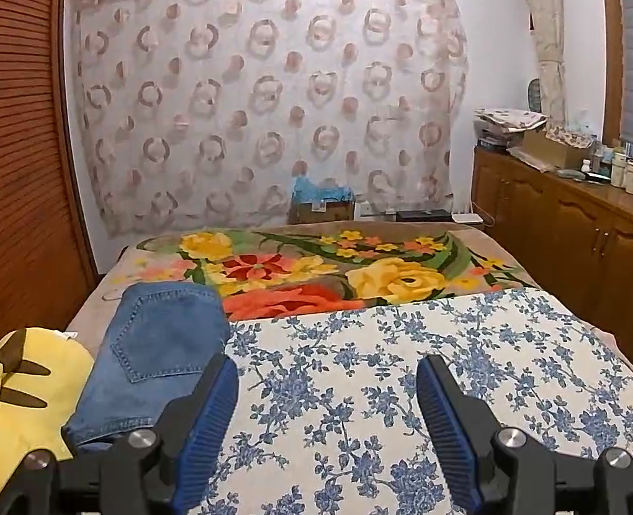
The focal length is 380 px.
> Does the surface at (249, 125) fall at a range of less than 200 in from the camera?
Yep.
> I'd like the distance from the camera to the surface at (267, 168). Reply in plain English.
That's 84.9 in.
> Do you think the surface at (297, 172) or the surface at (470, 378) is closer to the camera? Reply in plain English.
The nearer one is the surface at (470, 378).
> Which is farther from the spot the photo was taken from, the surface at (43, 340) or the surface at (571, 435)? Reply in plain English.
The surface at (43, 340).
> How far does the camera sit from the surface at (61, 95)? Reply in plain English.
38.3 in or so.
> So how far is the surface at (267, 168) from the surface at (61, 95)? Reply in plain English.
Roughly 51.7 in in a straight line.
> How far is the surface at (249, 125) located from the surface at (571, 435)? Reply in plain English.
Just about 81.5 in.
